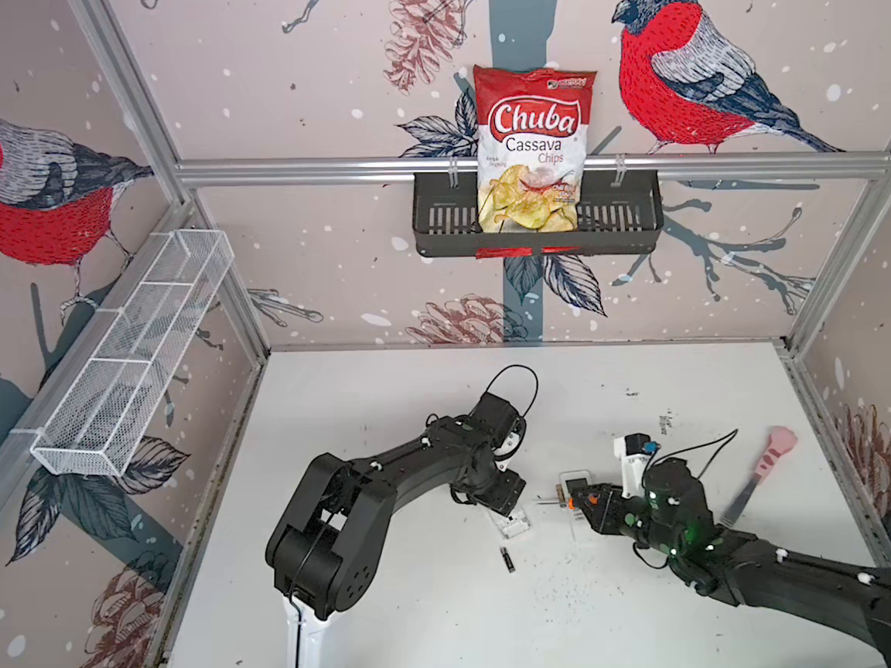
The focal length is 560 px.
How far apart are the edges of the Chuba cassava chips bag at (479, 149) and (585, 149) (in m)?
0.163
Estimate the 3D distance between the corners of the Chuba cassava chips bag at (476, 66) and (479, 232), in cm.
23.7
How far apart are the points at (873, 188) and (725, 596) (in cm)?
78.4
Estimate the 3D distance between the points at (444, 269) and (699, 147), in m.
0.521
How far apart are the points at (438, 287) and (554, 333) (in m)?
0.280
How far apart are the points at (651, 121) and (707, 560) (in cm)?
70.0
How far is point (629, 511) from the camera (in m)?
0.765
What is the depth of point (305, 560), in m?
0.524
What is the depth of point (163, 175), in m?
0.931
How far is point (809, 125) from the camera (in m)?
0.925
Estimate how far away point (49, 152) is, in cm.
71.8
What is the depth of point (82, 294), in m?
0.771
